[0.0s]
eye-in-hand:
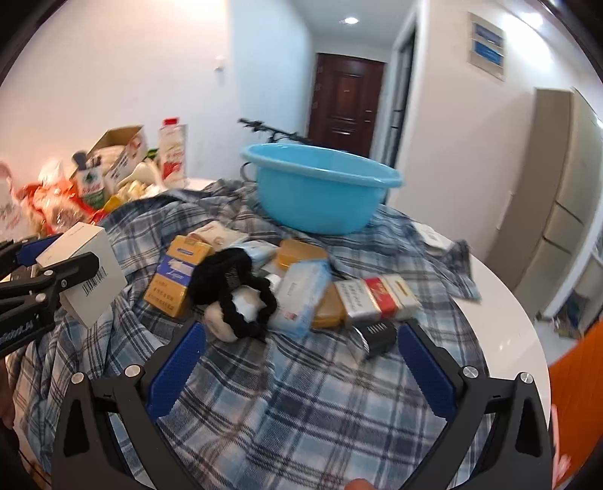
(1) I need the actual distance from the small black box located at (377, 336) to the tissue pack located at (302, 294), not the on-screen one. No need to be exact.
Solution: 3 inches
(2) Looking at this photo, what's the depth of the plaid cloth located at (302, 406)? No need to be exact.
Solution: 6 inches
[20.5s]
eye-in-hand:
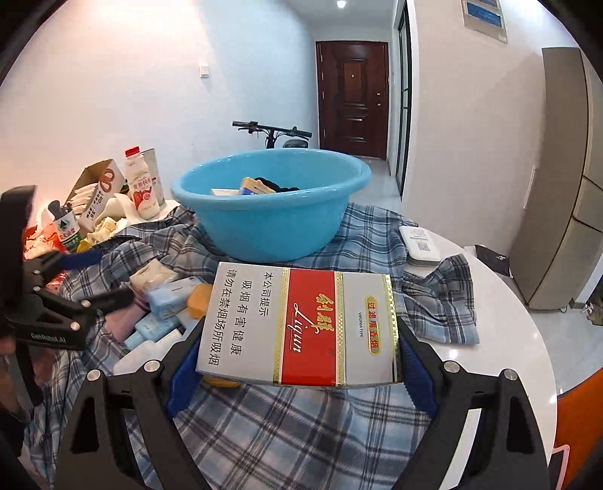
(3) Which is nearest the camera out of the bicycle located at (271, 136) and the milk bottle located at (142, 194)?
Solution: the milk bottle
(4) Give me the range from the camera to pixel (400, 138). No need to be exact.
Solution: 96 inches
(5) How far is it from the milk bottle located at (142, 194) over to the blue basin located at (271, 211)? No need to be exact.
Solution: 17 inches
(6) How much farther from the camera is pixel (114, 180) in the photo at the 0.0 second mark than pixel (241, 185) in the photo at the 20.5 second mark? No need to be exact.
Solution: 3 inches
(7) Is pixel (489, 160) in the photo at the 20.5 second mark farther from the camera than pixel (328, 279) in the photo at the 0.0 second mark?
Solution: yes
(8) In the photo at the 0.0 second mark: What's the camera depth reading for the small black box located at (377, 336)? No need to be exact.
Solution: 8 inches
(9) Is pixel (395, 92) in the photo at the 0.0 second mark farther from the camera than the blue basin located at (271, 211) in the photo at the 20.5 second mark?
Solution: yes
